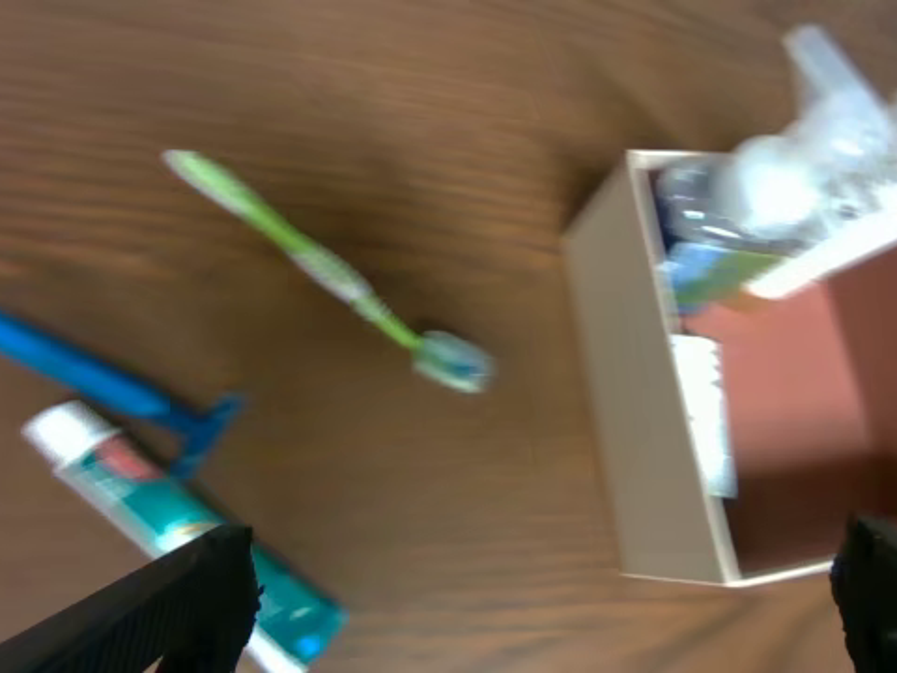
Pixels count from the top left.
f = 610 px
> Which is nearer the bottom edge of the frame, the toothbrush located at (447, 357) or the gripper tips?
the gripper tips
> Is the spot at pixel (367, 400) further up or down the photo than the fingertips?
up
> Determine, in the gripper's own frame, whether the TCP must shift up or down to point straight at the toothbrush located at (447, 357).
down
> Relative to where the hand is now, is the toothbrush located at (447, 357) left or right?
left
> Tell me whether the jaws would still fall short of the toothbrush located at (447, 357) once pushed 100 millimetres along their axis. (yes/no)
yes
